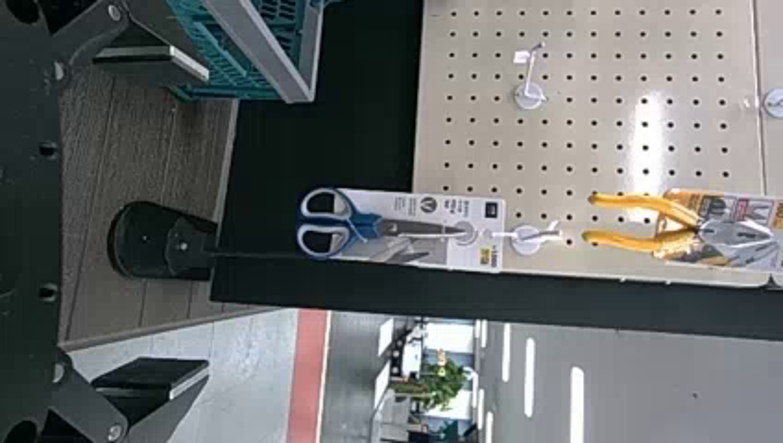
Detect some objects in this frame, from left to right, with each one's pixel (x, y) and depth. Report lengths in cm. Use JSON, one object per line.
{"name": "blue scissors", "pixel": [351, 226], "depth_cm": 40.5}
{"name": "white pegboard hook", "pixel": [525, 239], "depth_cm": 44.3}
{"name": "white pegboard hook", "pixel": [530, 95], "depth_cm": 48.5}
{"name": "beige pegboard", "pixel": [645, 96], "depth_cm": 47.7}
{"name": "yellow pliers", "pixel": [693, 229], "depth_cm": 36.9}

